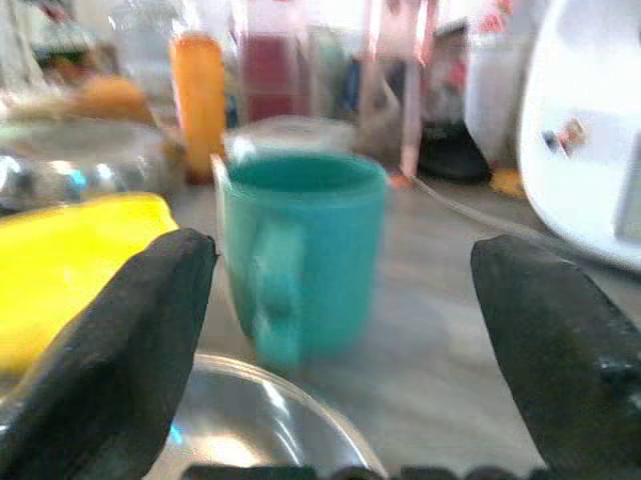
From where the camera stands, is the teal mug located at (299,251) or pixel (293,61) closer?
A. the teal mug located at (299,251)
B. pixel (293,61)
A. the teal mug located at (299,251)
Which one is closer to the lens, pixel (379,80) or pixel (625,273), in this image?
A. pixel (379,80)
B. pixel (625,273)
B. pixel (625,273)
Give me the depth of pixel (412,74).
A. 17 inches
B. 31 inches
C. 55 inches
A. 17 inches
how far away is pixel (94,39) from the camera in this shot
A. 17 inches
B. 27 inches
B. 27 inches
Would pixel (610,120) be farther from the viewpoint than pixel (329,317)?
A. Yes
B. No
A. Yes
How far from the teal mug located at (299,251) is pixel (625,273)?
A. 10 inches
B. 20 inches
A. 10 inches
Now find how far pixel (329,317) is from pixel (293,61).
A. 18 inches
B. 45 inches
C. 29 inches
A. 18 inches
